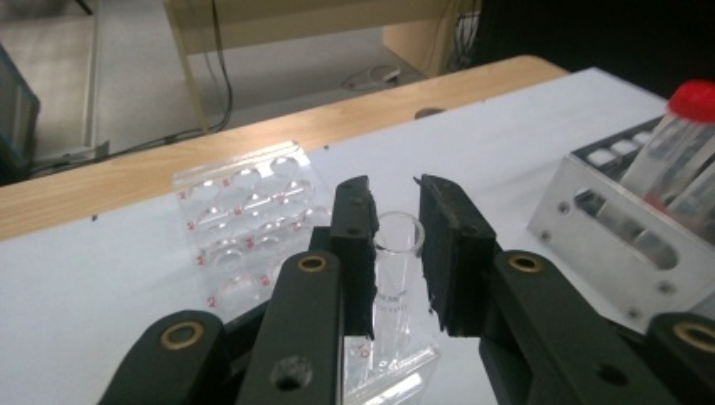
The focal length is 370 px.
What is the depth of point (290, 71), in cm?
200.7
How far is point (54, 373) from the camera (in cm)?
20.1
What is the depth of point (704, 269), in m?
0.186
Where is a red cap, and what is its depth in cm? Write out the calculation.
Pixel: (692, 103)
Edges: (691, 81), (691, 118)
Apparent size = 118 - 81 = 37 px
Physical size ≈ 1.8 cm
Depth = focal length * physical size / apparent size = 370 * 1.8 / 37 = 18.0 cm
